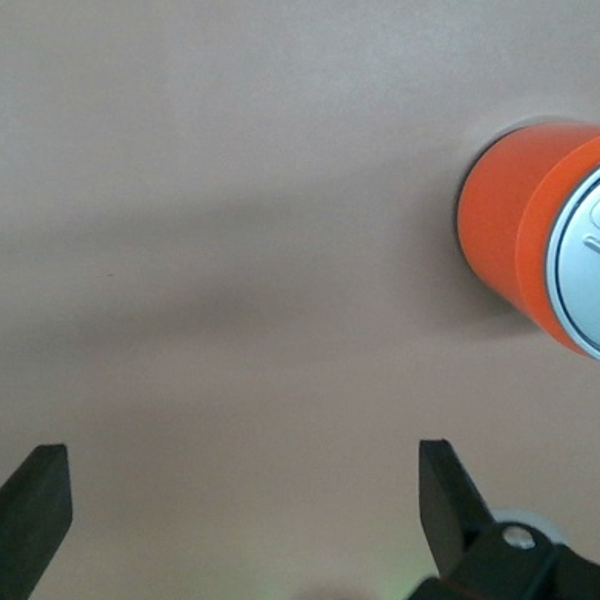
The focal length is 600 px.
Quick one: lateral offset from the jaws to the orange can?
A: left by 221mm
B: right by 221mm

B

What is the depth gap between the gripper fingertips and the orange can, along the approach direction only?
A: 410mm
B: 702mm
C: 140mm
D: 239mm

D

